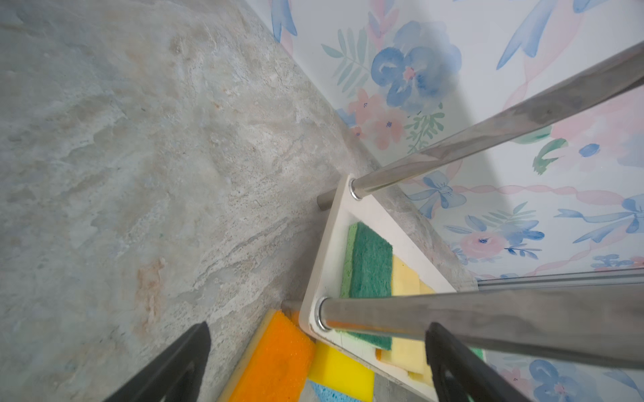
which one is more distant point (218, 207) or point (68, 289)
Point (218, 207).
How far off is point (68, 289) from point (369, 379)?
0.300 m.
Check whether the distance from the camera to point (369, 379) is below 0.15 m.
Nope.
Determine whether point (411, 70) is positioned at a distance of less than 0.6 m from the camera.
Yep.
